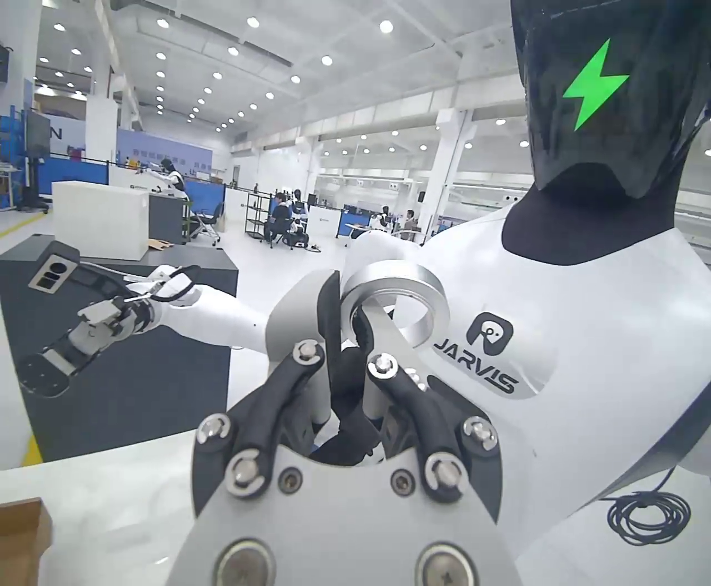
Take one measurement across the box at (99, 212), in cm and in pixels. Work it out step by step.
Actual size ≈ 23.8 cm
Edge pixels: (96, 257), (102, 185)
Size in pixels = √((102 - 96)² + (257 - 185)²) = 72 px
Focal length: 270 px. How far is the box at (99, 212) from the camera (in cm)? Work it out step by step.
Depth = focal length × actual size / size in pixels = 270 × 23.8 / 72 = 89.2 cm
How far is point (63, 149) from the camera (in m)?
4.702
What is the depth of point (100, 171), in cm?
406.4
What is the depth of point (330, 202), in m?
7.399
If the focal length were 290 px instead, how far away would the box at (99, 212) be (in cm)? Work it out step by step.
Depth = focal length × actual size / size in pixels = 290 × 23.8 / 72 = 95.9 cm
